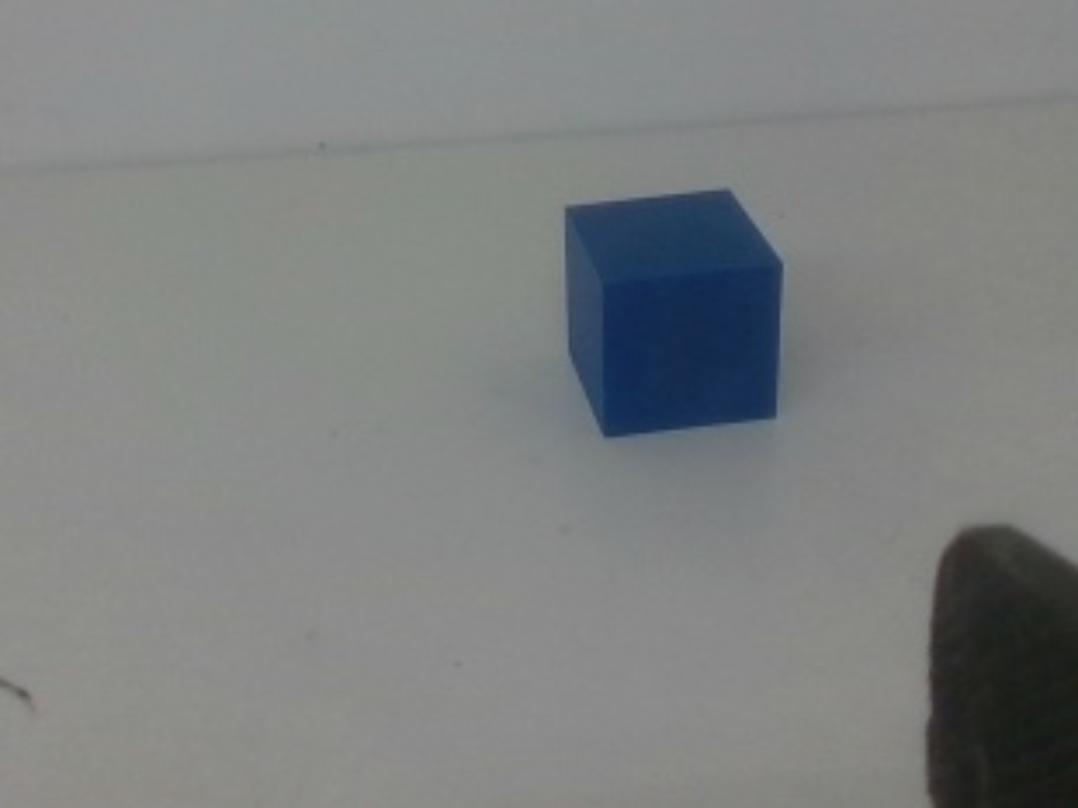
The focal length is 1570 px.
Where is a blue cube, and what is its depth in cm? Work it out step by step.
Position in the image: (677, 313)
Edges: (663, 195), (688, 429)
Size in the image = sqrt((688 - 663)^2 + (429 - 195)^2) = 235 px
Physical size ≈ 6.9 cm
Depth = focal length * physical size / size in the image = 1570 * 6.9 / 235 = 46.1 cm
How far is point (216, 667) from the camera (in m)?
0.375
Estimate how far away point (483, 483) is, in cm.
43.5
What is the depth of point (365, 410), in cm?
47.3
